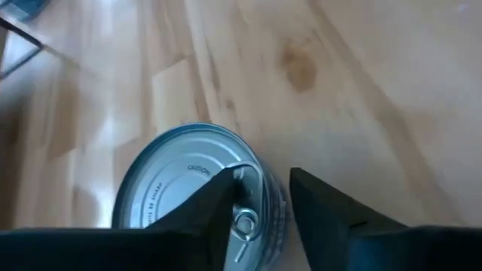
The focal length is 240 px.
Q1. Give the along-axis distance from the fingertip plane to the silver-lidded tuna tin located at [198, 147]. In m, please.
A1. 0.006 m.

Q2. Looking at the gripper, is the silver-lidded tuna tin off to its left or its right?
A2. Left.

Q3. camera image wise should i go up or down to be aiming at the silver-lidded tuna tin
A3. Up.

